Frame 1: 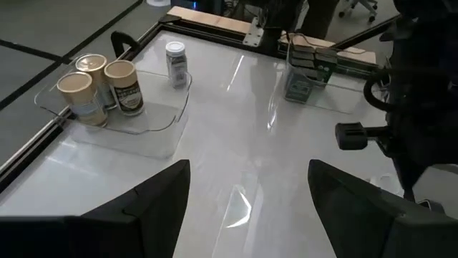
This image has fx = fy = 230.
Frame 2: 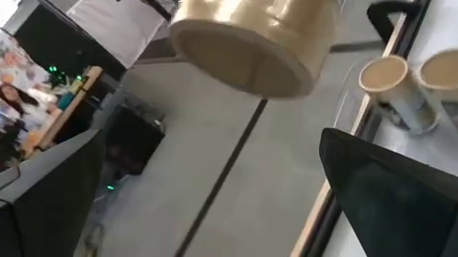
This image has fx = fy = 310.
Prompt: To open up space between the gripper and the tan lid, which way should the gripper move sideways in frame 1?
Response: Right

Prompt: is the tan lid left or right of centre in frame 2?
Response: Right

